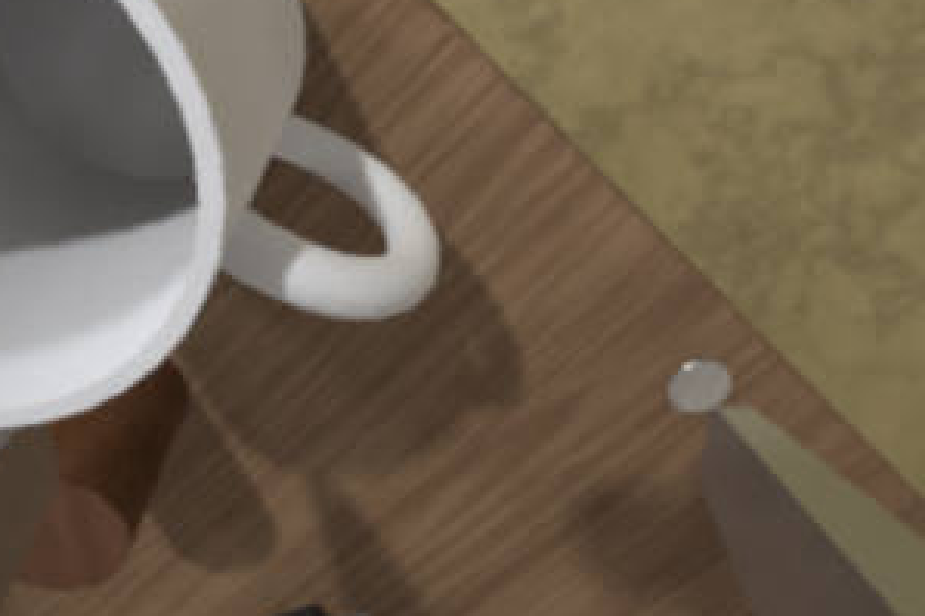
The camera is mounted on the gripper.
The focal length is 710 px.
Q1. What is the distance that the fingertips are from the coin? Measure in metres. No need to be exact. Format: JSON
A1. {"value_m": 0.13}

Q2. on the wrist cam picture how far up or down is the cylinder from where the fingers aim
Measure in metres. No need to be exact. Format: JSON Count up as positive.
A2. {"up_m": -0.04}

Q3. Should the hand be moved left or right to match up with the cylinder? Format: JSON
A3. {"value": "left"}

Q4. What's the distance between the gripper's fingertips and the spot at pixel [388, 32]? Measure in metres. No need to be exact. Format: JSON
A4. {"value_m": 0.10}

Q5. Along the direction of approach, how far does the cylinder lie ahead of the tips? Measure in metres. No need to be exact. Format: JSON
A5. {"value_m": 0.03}

